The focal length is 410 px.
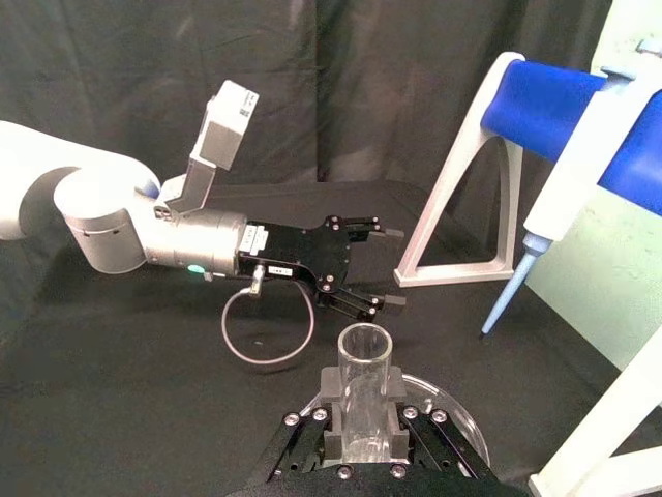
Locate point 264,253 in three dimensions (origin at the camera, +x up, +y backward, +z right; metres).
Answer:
(-0.003, -0.350, -0.056)

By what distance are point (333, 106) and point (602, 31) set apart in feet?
1.541

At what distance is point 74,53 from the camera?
61.2 cm

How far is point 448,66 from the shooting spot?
2.367ft

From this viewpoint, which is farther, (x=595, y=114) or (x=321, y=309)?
(x=321, y=309)

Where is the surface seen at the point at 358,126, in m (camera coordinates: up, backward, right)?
(0.231, -0.767, 0.053)

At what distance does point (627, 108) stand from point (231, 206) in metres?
0.562

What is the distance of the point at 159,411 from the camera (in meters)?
0.339

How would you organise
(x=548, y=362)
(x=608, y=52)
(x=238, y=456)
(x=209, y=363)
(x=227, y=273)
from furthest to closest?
(x=608, y=52)
(x=548, y=362)
(x=209, y=363)
(x=227, y=273)
(x=238, y=456)

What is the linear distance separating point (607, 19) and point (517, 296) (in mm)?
526

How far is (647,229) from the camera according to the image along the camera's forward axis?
0.653 meters

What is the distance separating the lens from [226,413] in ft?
1.122

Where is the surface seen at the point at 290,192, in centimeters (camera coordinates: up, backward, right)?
(10.5, -74.7, -7.3)

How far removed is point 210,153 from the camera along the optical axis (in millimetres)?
264

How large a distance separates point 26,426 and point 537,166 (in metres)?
0.827

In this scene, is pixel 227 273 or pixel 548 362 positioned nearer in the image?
pixel 227 273

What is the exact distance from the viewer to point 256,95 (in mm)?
264

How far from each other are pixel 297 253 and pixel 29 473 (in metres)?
0.254

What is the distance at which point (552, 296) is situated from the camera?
86.2cm

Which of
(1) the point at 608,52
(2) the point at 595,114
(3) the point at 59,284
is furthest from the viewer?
(1) the point at 608,52

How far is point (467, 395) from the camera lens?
38.2cm

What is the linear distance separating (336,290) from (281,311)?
0.441 feet

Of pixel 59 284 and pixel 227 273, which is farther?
pixel 59 284
